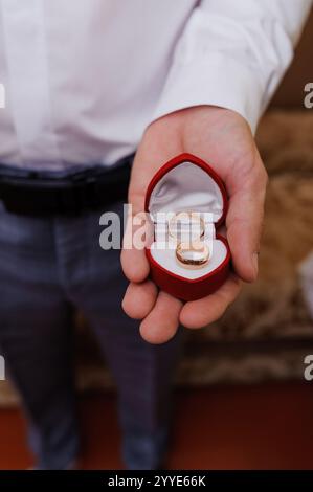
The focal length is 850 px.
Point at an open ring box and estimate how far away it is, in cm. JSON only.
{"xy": [178, 198], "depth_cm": 55.3}
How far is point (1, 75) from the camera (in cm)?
54.2
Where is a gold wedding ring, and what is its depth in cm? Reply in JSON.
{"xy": [186, 225], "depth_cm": 54.9}
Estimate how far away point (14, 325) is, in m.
0.68
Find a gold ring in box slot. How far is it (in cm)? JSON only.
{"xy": [193, 253], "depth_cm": 53.3}
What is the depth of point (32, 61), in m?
0.53
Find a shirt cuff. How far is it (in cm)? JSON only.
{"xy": [214, 88], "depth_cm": 55.4}
